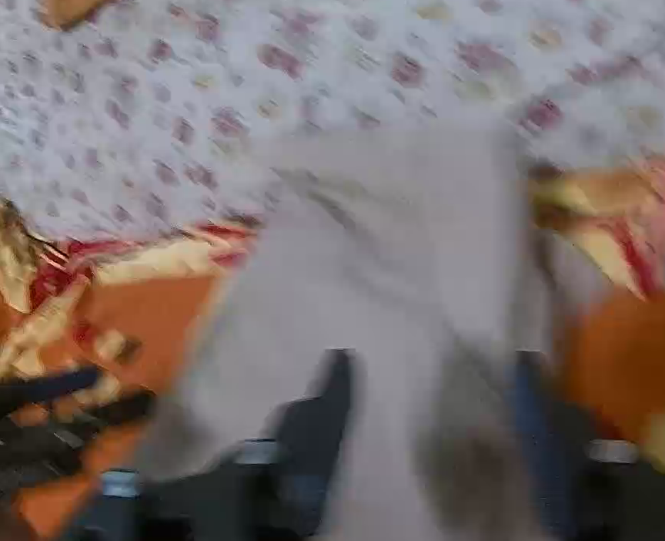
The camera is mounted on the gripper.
(1) Could you estimate how far the surface at (98, 226) is from the camera? Answer in centimetres. Round it. Format: JSON
Solution: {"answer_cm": 62}
(2) Could you estimate how far the surface at (196, 52) is from the camera? Answer in centimetres. Round it. Format: JSON
Solution: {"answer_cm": 47}
(3) Could you estimate how far the surface at (550, 423) is from the camera? Answer in centimetres. Round it. Format: JSON
Solution: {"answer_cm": 8}
(4) Could you estimate how far the surface at (204, 109) is from the camera? Answer in centimetres. Round it. Format: JSON
Solution: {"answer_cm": 48}
